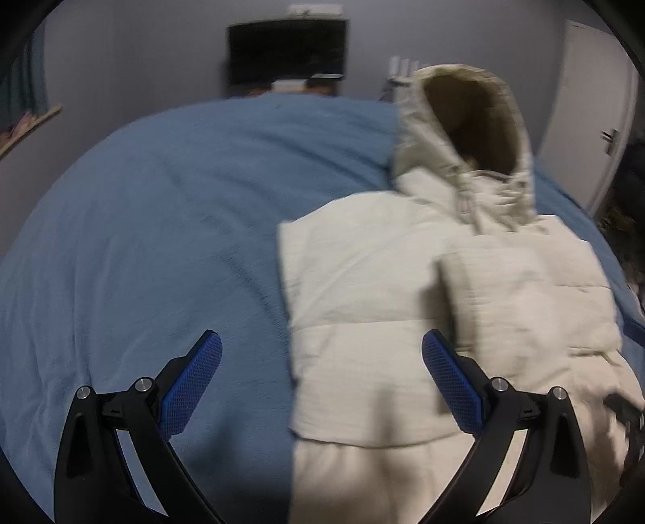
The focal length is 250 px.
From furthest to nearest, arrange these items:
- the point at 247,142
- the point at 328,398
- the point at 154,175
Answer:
the point at 247,142
the point at 154,175
the point at 328,398

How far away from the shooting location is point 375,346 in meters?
0.178

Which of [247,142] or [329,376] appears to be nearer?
[329,376]

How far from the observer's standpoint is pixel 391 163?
0.425 metres

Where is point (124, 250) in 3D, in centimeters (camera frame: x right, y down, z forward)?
(-27.4, -1.8, 26.1)

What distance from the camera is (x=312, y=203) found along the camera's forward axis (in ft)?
1.107

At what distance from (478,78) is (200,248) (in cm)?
52.7

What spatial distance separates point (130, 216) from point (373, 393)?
0.409 metres

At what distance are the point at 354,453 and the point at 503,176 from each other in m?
0.424

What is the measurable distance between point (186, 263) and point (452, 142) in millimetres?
513

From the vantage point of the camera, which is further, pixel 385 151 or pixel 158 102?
pixel 158 102

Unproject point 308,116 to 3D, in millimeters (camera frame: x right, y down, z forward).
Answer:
(-37, -381, 561)

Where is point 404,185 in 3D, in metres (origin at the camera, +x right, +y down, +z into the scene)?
(0.118, -0.114, 0.338)

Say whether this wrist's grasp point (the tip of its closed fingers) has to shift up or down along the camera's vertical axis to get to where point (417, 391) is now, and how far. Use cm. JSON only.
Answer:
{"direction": "down", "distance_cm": 6.0}

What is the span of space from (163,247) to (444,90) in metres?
0.505

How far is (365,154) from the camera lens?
439 mm

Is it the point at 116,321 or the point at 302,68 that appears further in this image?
the point at 302,68

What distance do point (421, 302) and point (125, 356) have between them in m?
0.294

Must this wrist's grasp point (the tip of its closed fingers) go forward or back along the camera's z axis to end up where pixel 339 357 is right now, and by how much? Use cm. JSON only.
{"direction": "forward", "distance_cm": 4.4}

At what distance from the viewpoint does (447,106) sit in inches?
13.57

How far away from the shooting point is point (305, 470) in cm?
13.1

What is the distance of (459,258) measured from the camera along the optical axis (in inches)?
6.01

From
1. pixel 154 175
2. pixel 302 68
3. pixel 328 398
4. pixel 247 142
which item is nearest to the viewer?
pixel 328 398

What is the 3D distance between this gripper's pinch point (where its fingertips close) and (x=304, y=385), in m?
0.058

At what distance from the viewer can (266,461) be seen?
145 millimetres

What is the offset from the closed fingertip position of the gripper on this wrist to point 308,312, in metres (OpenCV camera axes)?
(-0.012, 0.005, 0.071)

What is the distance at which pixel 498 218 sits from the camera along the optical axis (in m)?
0.299
